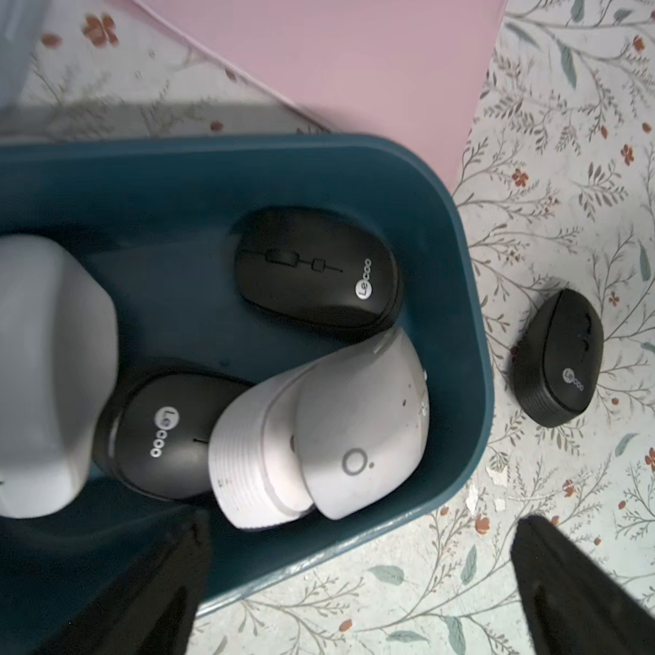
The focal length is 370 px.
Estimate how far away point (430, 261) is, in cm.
19.7
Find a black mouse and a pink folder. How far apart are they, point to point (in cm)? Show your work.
Black mouse: pixel (558, 358), depth ≈ 24.3 cm
Pink folder: pixel (379, 66), depth ≈ 24.0 cm
Gap across the image ≈ 21.4 cm
Depth gap = 24.3 - 24.0 = 0.3 cm
Distance = sqrt(gap across the image^2 + depth gap^2) = sqrt(21.4^2 + 0.3^2) = 21.4 cm
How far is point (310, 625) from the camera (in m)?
0.208
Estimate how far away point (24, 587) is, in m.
0.147
